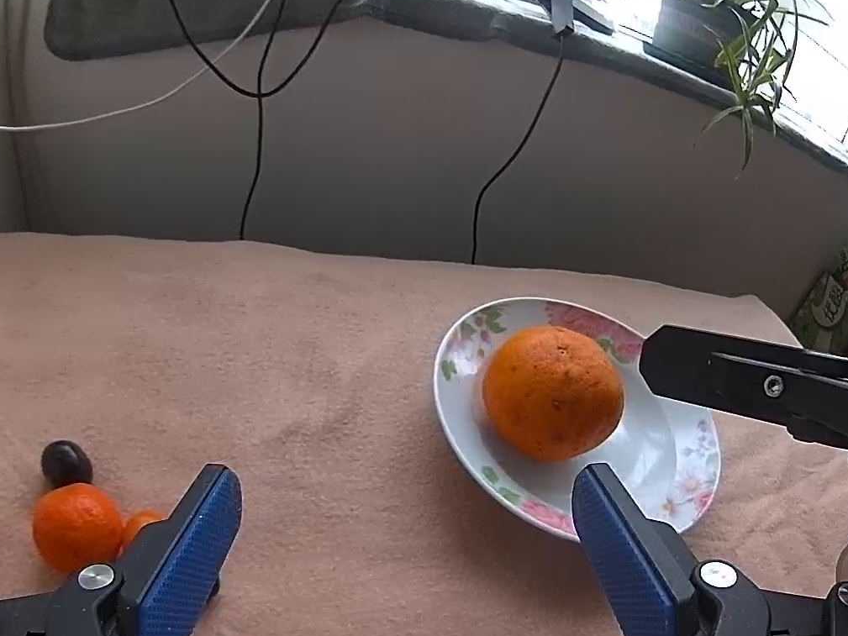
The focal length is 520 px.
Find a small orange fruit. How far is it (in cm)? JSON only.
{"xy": [550, 382], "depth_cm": 23.7}
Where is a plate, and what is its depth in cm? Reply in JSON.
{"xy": [661, 450], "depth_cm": 27.8}
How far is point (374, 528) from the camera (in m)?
0.22
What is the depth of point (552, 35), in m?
0.41
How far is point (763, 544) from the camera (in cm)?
24.2
